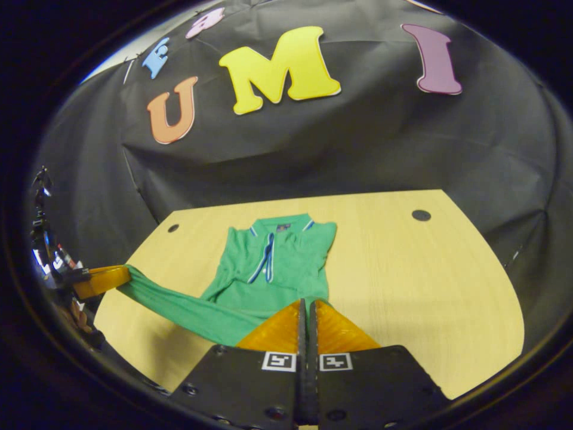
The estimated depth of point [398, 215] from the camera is 17.2 in.
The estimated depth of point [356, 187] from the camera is 23.3 in.
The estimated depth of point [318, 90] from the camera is 16.3 in.
